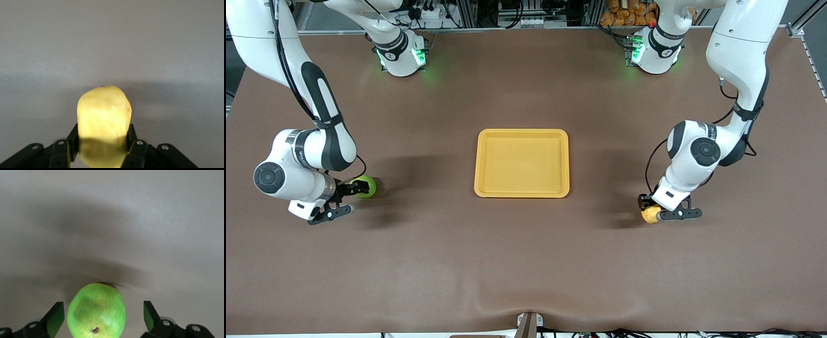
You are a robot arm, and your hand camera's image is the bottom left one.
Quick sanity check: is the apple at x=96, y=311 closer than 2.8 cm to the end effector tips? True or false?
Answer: True
